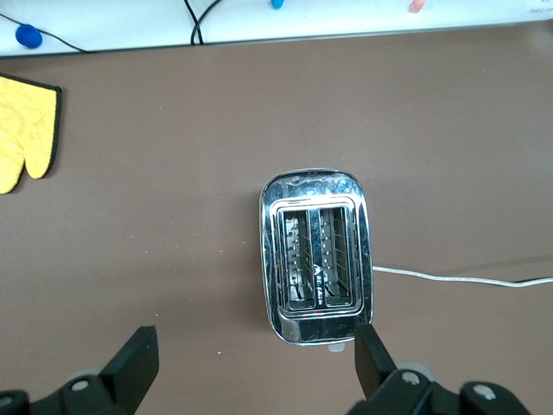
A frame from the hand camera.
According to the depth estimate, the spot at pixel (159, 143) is 64.9 cm from the camera.
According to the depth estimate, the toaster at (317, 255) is 46.8 cm from the camera.
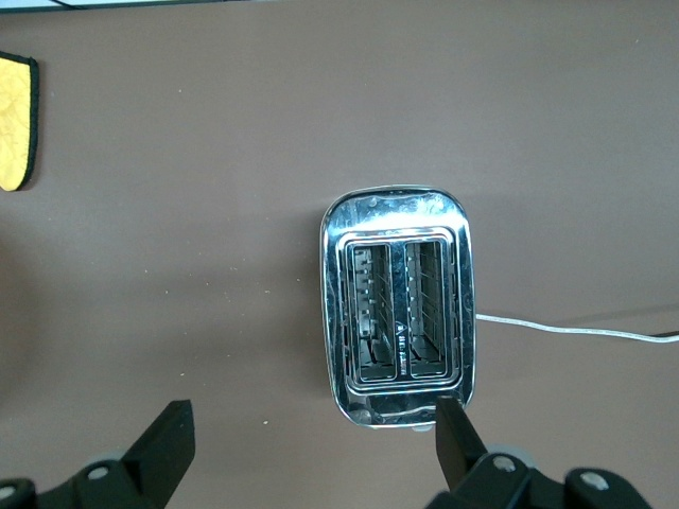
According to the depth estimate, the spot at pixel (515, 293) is 59.9 cm from the camera.
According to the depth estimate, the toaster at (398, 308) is 41.3 cm from the camera.
